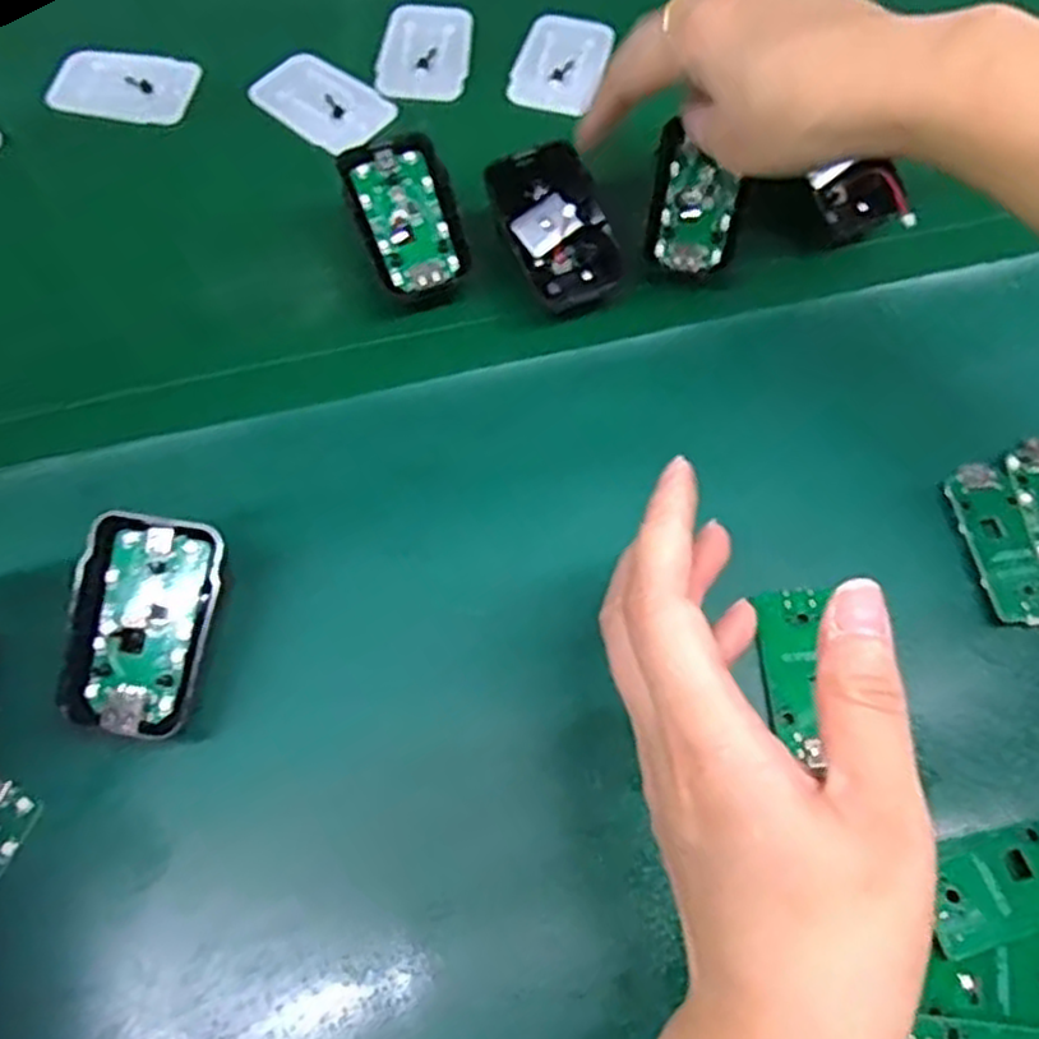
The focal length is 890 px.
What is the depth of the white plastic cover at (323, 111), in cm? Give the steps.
Opposite edges: (274, 68), (372, 138)
Actual span ≈ 6.0 cm
Span in the image = √((372 − 274)² + (138 − 68)²) = 120 px
Depth = focal length × actual span / span in the image = 890 × 6.0 / 120 = 44.5 cm
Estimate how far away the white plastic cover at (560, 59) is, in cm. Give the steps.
Opposite edges: (578, 18), (541, 111)
Actual span ≈ 5.2 cm
Span in the image = √((578 − 541)² + (111 − 18)²) = 100 px
Depth = focal length × actual span / span in the image = 890 × 5.2 / 100 = 46.3 cm
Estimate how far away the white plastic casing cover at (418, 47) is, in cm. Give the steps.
Opposite edges: (378, 54), (471, 53)
Actual span ≈ 4.8 cm
Span in the image = √((471 − 378)² + (54 − 53)²) = 93 px
Depth = focal length × actual span / span in the image = 890 × 4.8 / 93 = 45.9 cm
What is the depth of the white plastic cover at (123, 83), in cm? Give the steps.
Opposite edges: (54, 76), (193, 97)
Actual span ≈ 7.0 cm
Span in the image = √((193 − 54)² + (97 − 76)²) = 141 px
Depth = focal length × actual span / span in the image = 890 × 7.0 / 141 = 44.2 cm
